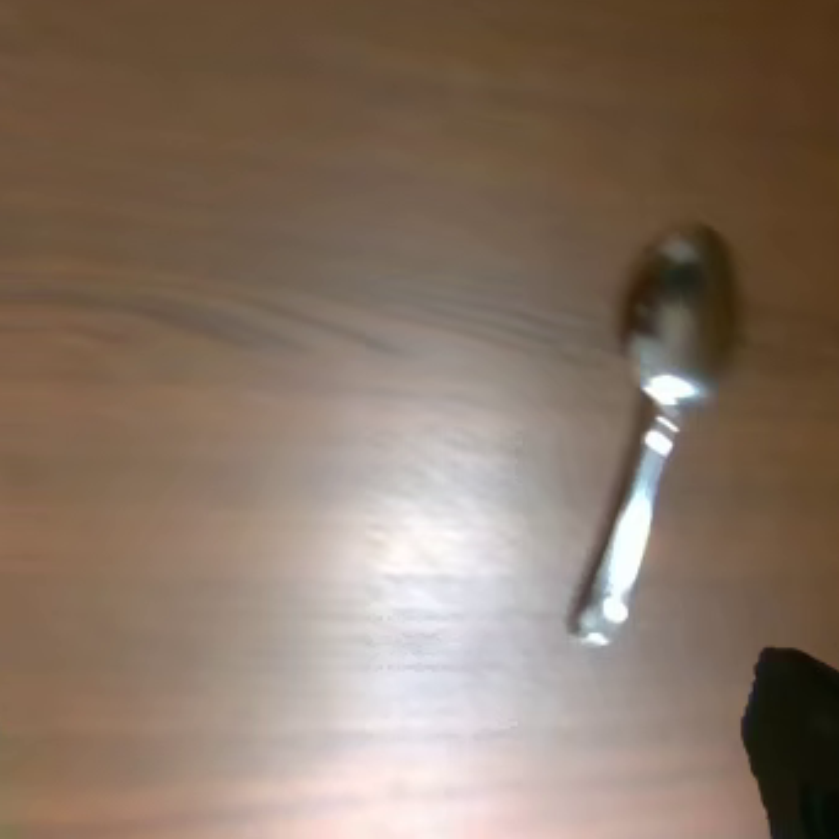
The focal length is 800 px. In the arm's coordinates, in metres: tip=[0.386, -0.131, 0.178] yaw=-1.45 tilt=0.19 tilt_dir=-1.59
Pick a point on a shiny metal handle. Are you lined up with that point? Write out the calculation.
Shiny metal handle: pixel (602, 604)
Spot straight below the gripper: (253, 254)
Offset right in the image ≈ 0.146 m
Offset up in the image ≈ -0.169 m
Image right, in the arm's axes = (cos(yaw), sin(yaw)) = (cos(-1.45), sin(-1.45)) = (0.121, -0.993)
Image up, in the arm's axes = (-sin(yaw), cos(yaw)) = (0.993, 0.121)
Move = offset right * image right + offset up * image up = 0.146 * (0.121, -0.993) + (-0.169) * (0.993, 0.121) = (-0.150, -0.165) m
New position = tip + move = (0.386, -0.131) + (-0.150, -0.165) = (0.236, -0.296) m
Length of the move = sqrt((-0.150)^2 + (-0.165)^2) = 0.223 m
Lined up (within 0.02 m)? 0.223 >= 0.02, so no
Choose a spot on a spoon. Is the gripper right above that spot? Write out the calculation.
Spoon: pixel (685, 295)
Spot straight below the gripper: (253, 254)
Offset right in the image ≈ 0.156 m
Offset up in the image ≈ -0.023 m
Image right, in the arm's axes = (cos(yaw), sin(yaw)) = (cos(-1.45), sin(-1.45)) = (0.121, -0.993)
Image up, in the arm's axes = (-sin(yaw), cos(yaw)) = (0.993, 0.121)
Move = offset right * image right + offset up * image up = 0.156 * (0.121, -0.993) + (-0.023) * (0.993, 0.121) = (-0.004, -0.158) m
New position = tip + move = (0.386, -0.131) + (-0.004, -0.158) = (0.382, -0.289) m
Length of the move = sqrt((-0.004)^2 + (-0.158)^2) = 0.158 m
Lined up (within 0.02 m)? 0.158 >= 0.02, so no
